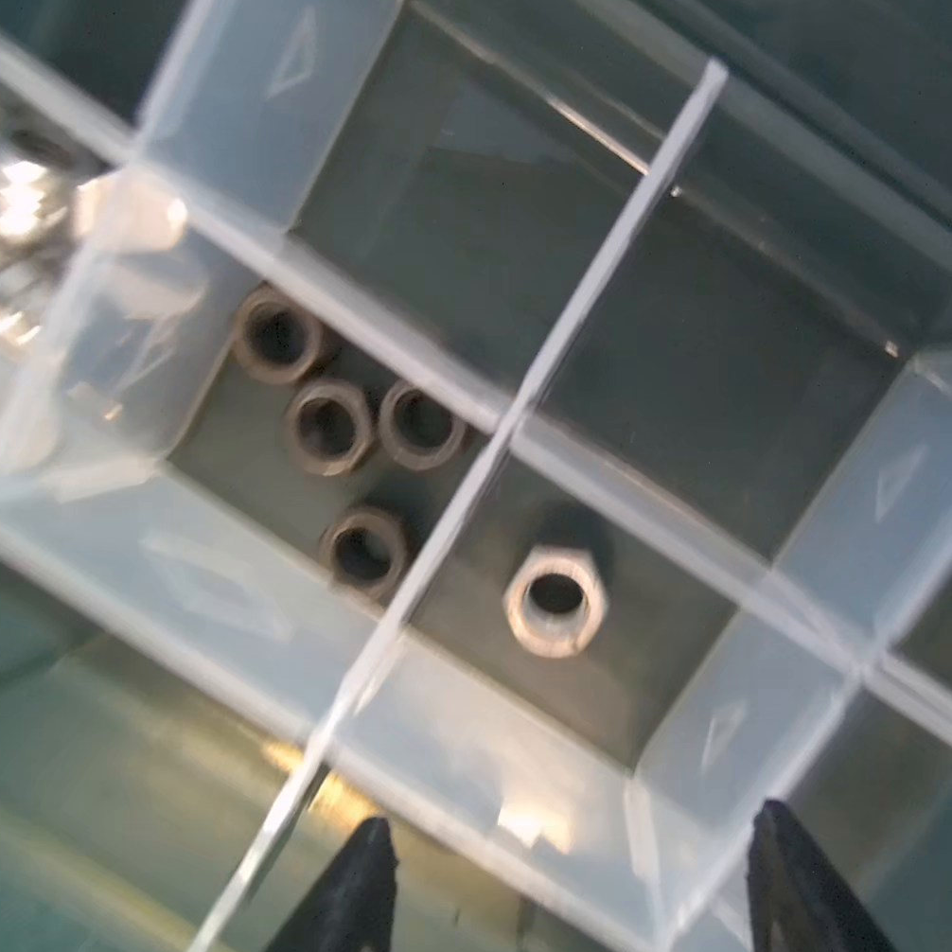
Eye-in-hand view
the silver nut at (x=555, y=603) width (metres) = 0.025
distance camera to the silver nut at (x=555, y=603) (metres) = 0.160
depth of the black nut at (x=284, y=343) (metres) = 0.156
